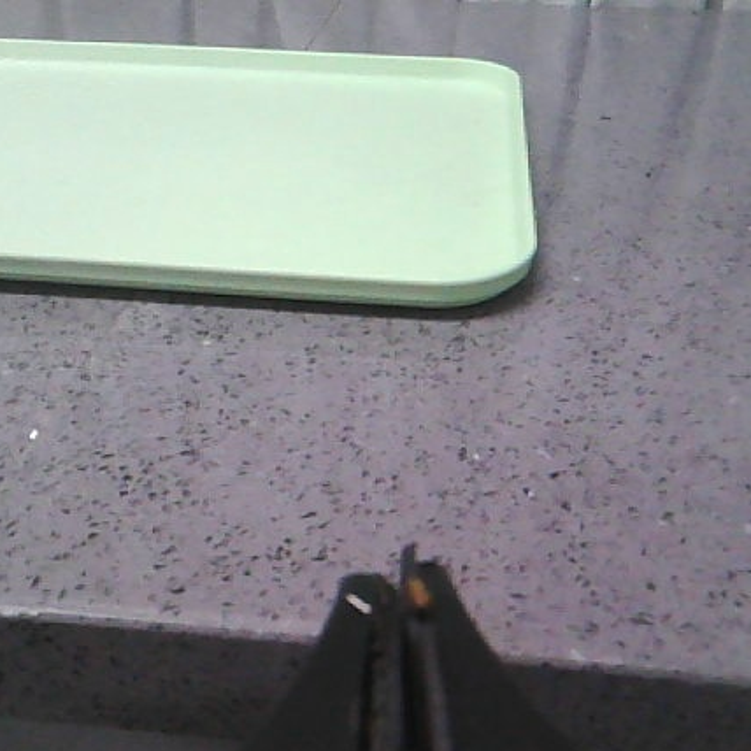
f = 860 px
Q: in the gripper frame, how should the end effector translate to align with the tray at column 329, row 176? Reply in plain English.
I'd say 2.7 cm to the left and 3.1 cm up.
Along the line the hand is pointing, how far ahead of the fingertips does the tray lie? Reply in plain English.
Roughly 27.8 cm ahead of the tips.
